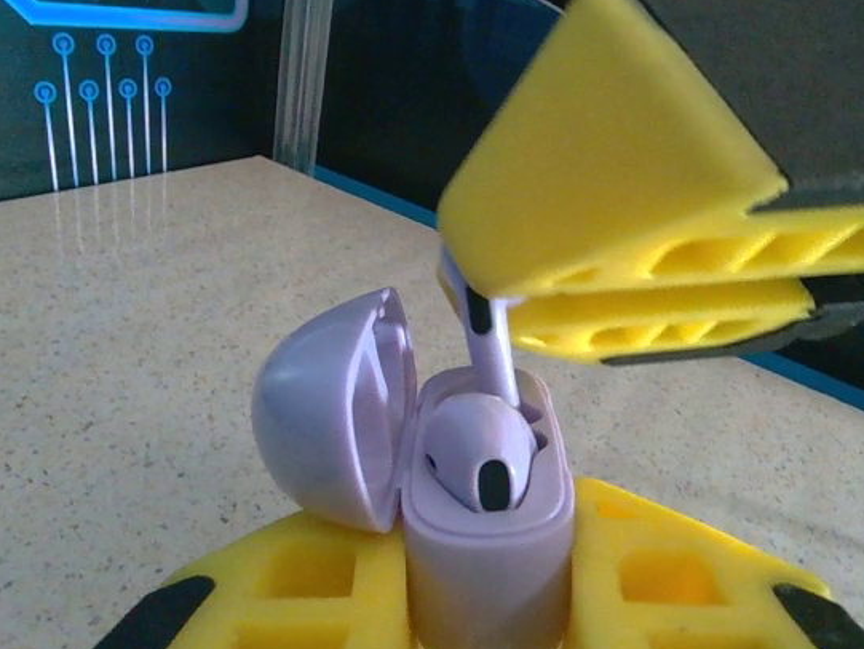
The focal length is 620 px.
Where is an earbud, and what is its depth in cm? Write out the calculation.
Pixel: (479, 443)
Opposite edges: (479, 394), (479, 510)
Size in pixels = 510 − 394 = 116 px
Real size ≈ 1.3 cm
Depth = focal length × real size ÷ size in pixels = 620 × 1.3 ÷ 116 = 6.9 cm
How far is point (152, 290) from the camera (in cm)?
44.5
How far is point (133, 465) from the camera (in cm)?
30.6
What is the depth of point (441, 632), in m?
0.07
